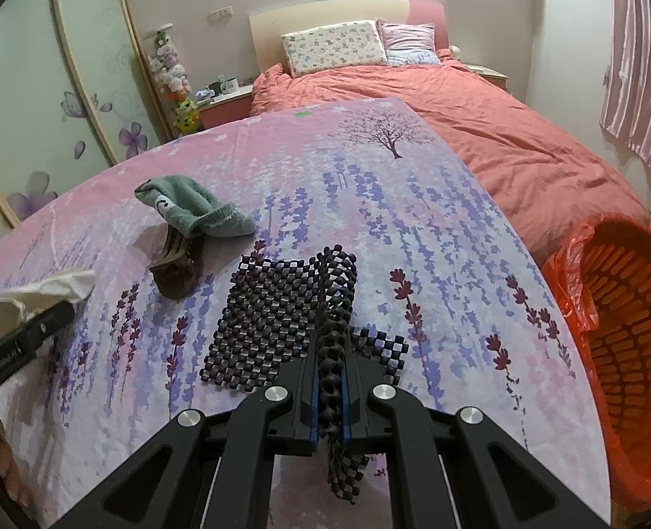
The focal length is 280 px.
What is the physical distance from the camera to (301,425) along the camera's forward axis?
6.6 centimetres

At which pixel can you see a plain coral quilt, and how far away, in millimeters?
(505, 123), 853 millimeters

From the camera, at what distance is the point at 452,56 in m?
1.60

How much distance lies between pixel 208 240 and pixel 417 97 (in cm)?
127.3

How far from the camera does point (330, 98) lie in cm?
110.2

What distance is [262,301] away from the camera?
0.15 m

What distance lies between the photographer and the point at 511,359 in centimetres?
10.9

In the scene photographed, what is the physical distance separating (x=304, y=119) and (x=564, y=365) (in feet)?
1.17

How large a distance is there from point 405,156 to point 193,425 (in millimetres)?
246

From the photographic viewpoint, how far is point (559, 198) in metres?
0.53

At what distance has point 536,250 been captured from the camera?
1.562 ft

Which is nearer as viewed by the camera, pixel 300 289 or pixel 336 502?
pixel 336 502

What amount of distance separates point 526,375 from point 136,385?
206mm

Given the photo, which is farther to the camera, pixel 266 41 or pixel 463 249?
pixel 266 41

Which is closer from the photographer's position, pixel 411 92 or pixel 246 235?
pixel 246 235

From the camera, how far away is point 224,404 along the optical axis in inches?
4.54

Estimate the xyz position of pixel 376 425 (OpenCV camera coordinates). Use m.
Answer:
(0.013, 0.043, 0.065)

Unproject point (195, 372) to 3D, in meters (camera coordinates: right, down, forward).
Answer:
(-0.067, 0.055, 0.127)
